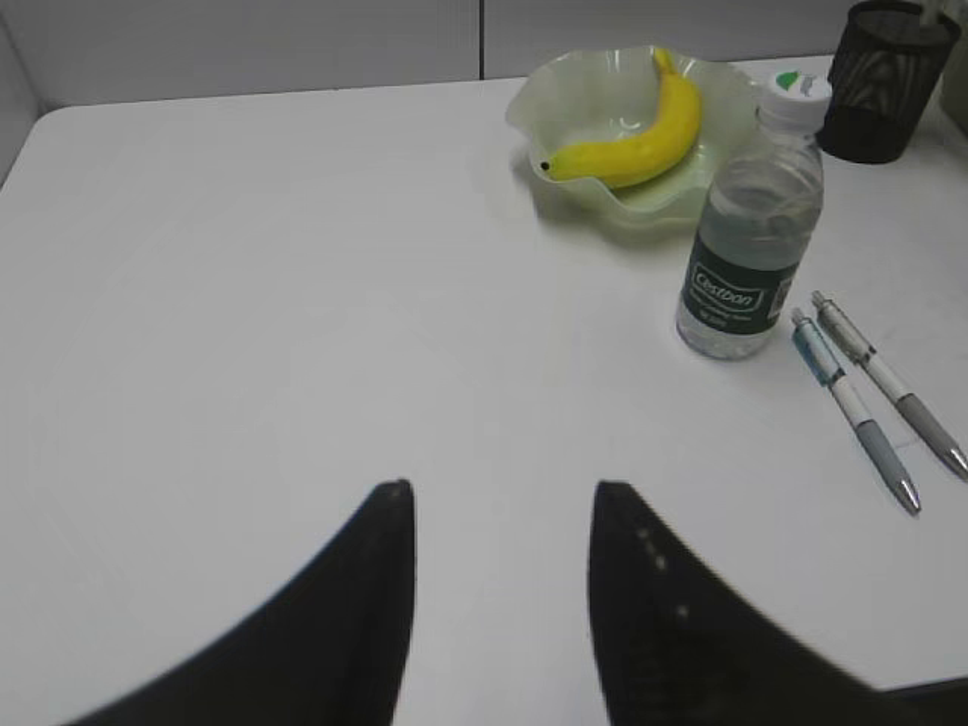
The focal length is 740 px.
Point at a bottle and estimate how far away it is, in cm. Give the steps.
Location: (764, 200)
Edges: (713, 355), (807, 74)
Apparent size = √((807 - 713)² + (355 - 74)²) = 296 px
Real size ≈ 16.7 cm
Distance from the camera = focal length × real size / apparent size = 740 × 16.7 / 296 = 41.8 cm
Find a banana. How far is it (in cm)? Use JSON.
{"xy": [623, 162], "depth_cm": 55.3}
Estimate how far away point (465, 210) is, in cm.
57.1
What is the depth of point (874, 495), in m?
0.400
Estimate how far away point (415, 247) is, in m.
0.540
